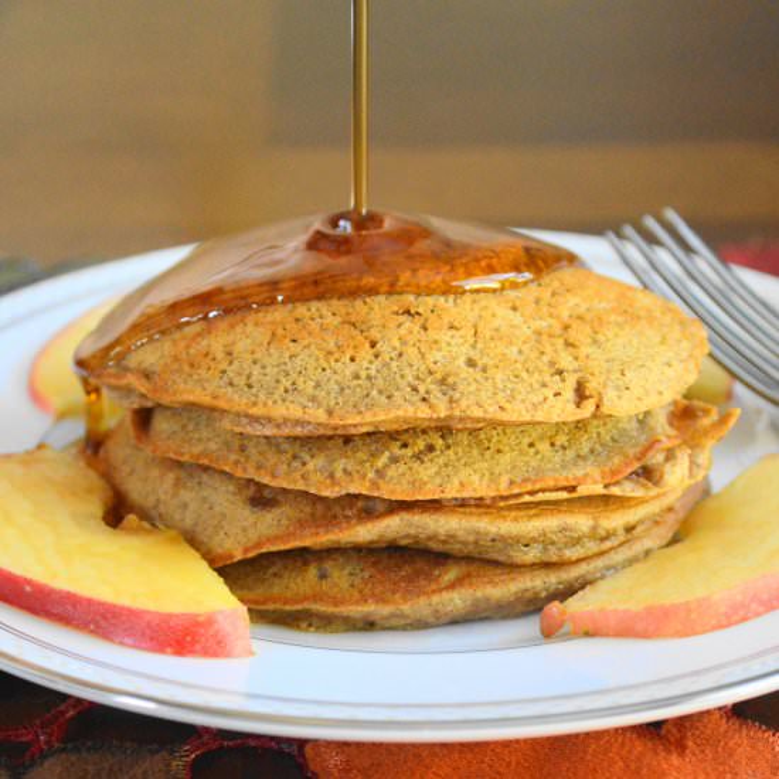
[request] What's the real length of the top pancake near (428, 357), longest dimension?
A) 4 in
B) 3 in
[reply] A) 4 in
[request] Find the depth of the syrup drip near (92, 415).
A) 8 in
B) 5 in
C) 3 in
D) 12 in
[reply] D) 12 in
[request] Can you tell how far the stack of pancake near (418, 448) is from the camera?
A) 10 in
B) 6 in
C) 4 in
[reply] A) 10 in
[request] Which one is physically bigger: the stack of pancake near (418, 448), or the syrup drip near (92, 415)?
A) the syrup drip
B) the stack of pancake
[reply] B) the stack of pancake
